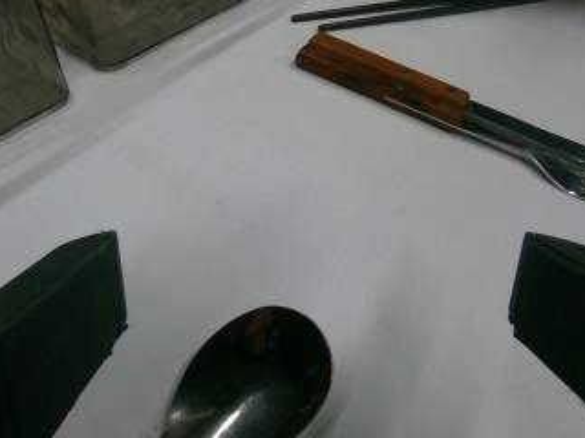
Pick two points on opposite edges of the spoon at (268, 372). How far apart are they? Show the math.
True size ≈ 4.1 cm
Edge pixels: (183, 372), (329, 372)
Apparent size = 329 − 183 = 146 px
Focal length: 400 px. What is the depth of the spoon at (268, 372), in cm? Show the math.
Depth = focal length × true size / apparent size = 400 × 4.1 / 146 = 11.2 cm
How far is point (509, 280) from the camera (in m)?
0.157
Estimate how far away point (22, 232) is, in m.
0.147
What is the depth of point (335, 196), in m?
0.175
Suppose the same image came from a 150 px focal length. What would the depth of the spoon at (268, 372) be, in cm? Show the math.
Depth = focal length × true size / apparent size = 150 × 4.1 / 146 = 4.2 cm
